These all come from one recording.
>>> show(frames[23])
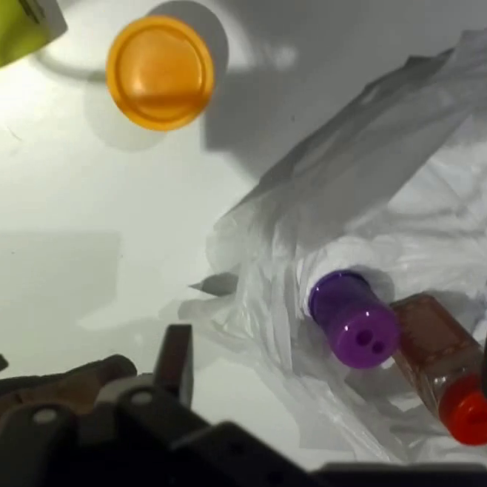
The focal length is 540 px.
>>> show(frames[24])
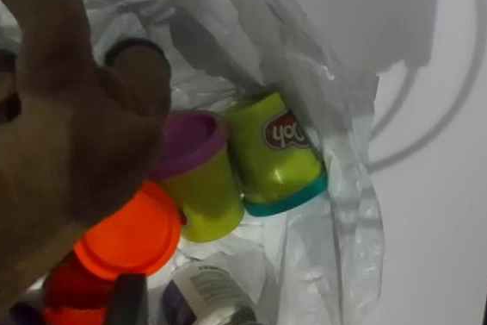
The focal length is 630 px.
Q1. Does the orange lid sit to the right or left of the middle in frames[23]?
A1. Left.

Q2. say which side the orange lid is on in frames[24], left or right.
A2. Left.

